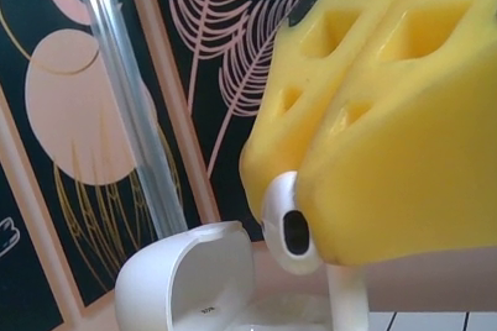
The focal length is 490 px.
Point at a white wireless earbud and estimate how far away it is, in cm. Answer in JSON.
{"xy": [286, 229], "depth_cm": 7.1}
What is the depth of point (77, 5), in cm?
79.2
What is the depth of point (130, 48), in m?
0.838
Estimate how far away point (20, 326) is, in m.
0.655
